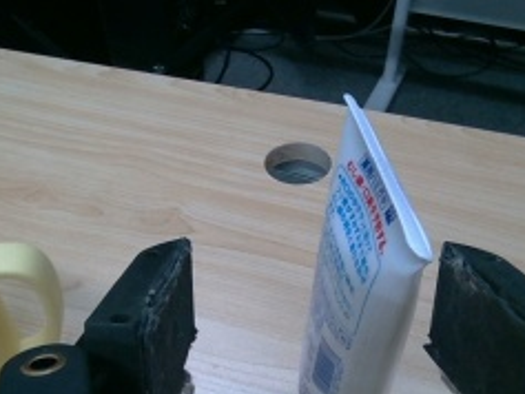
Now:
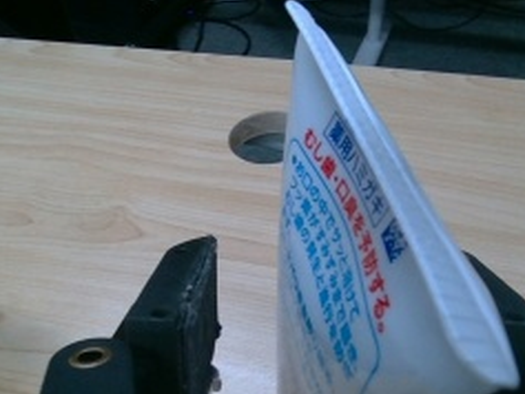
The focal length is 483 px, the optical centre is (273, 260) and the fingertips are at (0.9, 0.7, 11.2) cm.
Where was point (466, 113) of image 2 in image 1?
[458, 157]
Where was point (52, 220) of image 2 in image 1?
[119, 214]
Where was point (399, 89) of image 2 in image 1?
[406, 134]
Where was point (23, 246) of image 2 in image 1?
[96, 232]
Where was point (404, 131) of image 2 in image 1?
[406, 168]
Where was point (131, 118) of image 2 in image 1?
[184, 137]
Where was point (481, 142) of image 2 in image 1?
[468, 181]
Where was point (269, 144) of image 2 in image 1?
[296, 169]
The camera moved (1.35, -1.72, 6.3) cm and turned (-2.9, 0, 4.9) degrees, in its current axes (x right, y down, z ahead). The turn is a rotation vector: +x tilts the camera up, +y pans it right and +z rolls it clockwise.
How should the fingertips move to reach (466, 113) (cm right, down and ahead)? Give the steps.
Match in image 1: (458, 157)
Lens distortion: small
Without the rotation = (458, 157) rotated by (2.9, 0, -4.9) degrees = (450, 115)
Shift in x = 450 - 466 = -16 px
Pixels from centre = 450 - 273 = 177 px
Depth = (focal length * move right - pixels from centre * move ahead) / shift = (483 * 1.35 - 177 * 6.3) / (-16) = (652.05 - 1115.1) / (-16) = -463.05 / (-16) = 28.9 cm
Right of the camera = (x - centre x) * depth / focal length = (466 - 273) * 28.9 / 483 = 11.5 cm
Down from the camera = (y - centre y) * depth / focal length = (113 - 260) * 28.9 / 483 = -8.8 cm
From the fingertips = (right, down, depth) - fingertips = (11.5, -8.8, 28.9) - (0.9, 0.7, 11.2) = (10.6, -9.5, 17.7) cm
Would closing now pinch that exact spot? no
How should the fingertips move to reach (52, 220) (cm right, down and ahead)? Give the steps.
Match in image 1: (119, 214)
Lens distortion: small
Without the rotation = (119, 214) rotated by (2.9, 0, -4.9) degrees = (114, 203)
Shift in x = 114 - 52 = 62 px
Pixels from centre = 114 - 273 = -159 px
Depth = (focal length * move right - pixels from centre * move ahead) / shift = (483 * 1.35 - (-159) * 6.3) / 62 = (652.05 - (-1001.7)) / 62 = 1653.75 / 62 = 26.7 cm
Right of the camera = (x - centre x) * depth / focal length = (52 - 273) * 26.7 / 483 = -12.2 cm
Down from the camera = (y - centre y) * depth / focal length = (220 - 260) * 26.7 / 483 = -2.2 cm
From the fingertips = (right, down, depth) - fingertips = (-12.2, -2.2, 26.7) - (0.9, 0.7, 11.2) = (-13.1, -2.9, 15.5) cm
Would closing now pinch that exact spot? no
